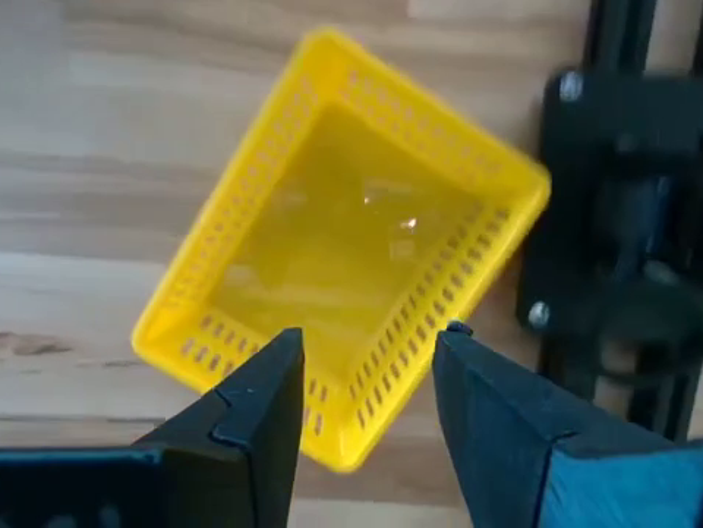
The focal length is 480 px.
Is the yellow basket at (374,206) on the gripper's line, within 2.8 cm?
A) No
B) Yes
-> B
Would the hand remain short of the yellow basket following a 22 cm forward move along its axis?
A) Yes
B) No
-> B
